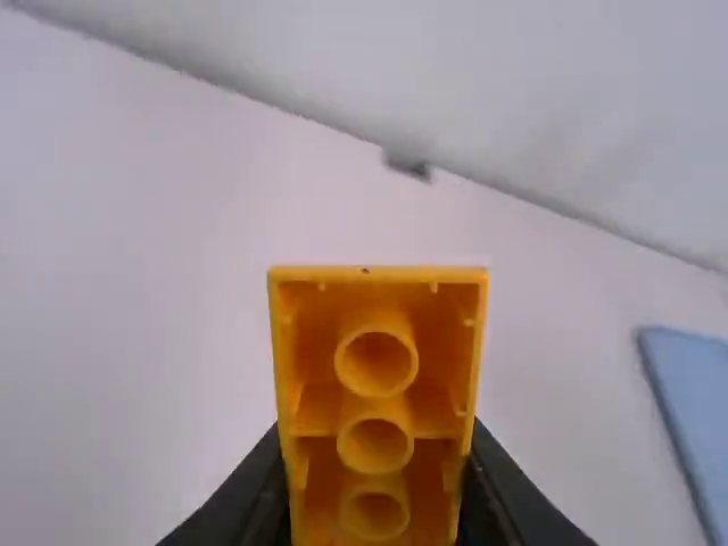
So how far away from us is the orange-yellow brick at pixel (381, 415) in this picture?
It's roughly 0.073 m from the lens.
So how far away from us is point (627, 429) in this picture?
It's roughly 0.501 m from the lens.
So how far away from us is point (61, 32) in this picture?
It's roughly 0.354 m from the lens.
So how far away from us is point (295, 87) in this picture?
It's roughly 0.452 m from the lens.
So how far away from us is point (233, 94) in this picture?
It's roughly 0.419 m from the lens.
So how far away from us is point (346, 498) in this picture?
It's roughly 0.079 m from the lens.
